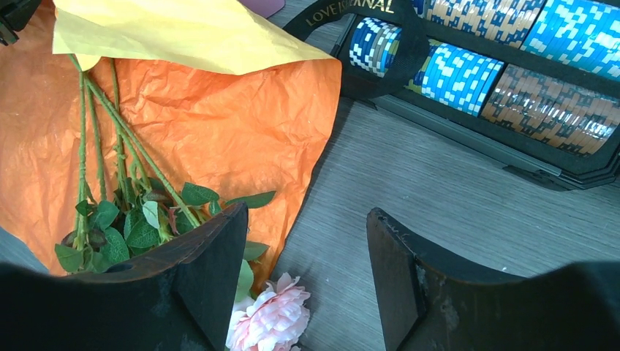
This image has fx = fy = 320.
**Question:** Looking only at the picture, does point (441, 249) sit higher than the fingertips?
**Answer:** no

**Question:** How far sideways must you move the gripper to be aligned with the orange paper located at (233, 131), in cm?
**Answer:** left by 7.9

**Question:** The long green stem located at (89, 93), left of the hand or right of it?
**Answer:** left

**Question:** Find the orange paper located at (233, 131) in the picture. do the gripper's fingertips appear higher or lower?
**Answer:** lower

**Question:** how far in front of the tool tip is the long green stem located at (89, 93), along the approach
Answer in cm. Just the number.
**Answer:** 25.1

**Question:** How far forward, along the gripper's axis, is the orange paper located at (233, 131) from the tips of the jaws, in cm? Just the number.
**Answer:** 16.3

